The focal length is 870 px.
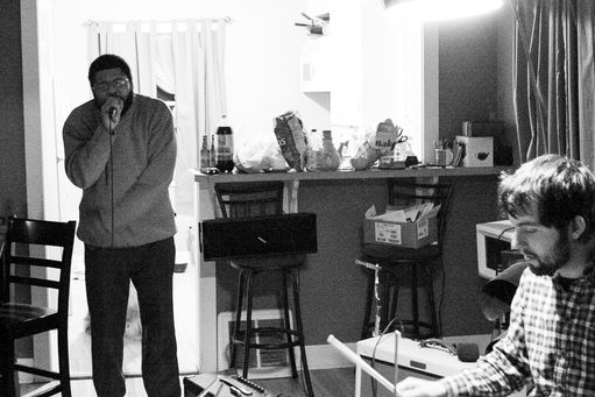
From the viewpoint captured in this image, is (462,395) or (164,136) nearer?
(462,395)

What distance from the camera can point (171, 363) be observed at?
3.60 m

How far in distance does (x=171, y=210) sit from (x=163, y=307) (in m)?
0.41

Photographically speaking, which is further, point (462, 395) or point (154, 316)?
point (154, 316)

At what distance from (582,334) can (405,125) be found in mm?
3180

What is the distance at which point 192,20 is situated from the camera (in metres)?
6.14

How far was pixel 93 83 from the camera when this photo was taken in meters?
3.46

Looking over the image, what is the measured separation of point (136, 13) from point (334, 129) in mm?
1740

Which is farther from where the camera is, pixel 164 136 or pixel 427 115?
pixel 427 115

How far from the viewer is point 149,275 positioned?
3600 mm

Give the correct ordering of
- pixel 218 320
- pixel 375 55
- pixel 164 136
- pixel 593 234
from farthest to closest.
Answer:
pixel 375 55, pixel 218 320, pixel 164 136, pixel 593 234

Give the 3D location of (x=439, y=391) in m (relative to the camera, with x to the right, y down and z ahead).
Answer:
(0.35, 0.49, 2.31)

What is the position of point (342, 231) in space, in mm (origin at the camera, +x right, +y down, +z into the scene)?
(238, 179, 4939)

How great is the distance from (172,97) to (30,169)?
174cm

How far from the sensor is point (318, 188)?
4.86m

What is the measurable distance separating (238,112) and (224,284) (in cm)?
241

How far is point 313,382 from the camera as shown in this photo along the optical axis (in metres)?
4.60

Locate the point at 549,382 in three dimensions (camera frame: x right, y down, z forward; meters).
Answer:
(0.62, 0.46, 2.34)

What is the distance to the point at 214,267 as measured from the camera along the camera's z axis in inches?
182

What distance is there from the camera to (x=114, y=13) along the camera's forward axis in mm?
6442

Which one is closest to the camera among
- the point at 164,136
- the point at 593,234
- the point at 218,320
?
the point at 593,234

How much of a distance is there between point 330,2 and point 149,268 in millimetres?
3528

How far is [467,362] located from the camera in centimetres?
300
